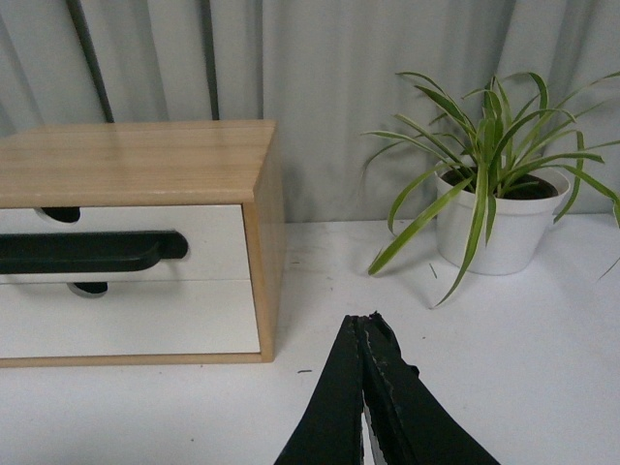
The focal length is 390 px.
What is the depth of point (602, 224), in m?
0.691
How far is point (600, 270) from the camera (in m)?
0.570
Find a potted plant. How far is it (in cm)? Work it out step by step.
Pixel: (498, 178)
Endpoints: (492, 77), (492, 273)
Span in the image = 273 − 77 = 196 px
Physical span ≈ 28.8 cm
Distance = focal length × physical span ÷ span in the image = 390 × 28.8 ÷ 196 = 57.3 cm
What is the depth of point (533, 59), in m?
0.543
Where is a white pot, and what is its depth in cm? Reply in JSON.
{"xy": [521, 222], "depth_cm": 50.2}
